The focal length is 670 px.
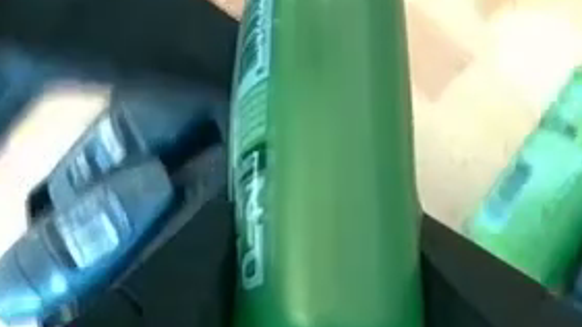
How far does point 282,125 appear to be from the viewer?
3.72 inches

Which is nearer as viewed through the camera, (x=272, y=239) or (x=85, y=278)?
(x=272, y=239)

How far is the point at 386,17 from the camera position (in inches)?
4.15

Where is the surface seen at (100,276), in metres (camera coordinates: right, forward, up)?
(-0.093, 0.326, -0.055)

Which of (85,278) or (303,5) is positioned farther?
(85,278)

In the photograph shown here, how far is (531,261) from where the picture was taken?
0.237m

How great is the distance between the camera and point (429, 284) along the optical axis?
85 millimetres

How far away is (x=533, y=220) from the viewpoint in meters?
0.235

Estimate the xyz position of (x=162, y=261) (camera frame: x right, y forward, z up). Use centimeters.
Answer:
(-1.6, 8.3, -1.2)

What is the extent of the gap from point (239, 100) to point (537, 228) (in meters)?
0.163

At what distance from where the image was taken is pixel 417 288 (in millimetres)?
85

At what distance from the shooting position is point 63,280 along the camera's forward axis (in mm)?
322

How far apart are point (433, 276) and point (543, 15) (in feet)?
0.768

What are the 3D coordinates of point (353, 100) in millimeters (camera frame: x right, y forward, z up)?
(9, 96, 9)

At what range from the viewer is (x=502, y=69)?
0.291 m

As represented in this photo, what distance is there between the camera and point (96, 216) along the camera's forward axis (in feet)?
1.034

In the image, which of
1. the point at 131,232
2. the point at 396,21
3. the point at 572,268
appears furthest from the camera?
the point at 131,232

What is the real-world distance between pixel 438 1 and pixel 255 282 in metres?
0.268

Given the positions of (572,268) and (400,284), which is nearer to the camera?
(400,284)

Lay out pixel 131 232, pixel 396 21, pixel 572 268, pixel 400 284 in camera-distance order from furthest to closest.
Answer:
1. pixel 131 232
2. pixel 572 268
3. pixel 396 21
4. pixel 400 284

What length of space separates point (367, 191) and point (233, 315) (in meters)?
0.024
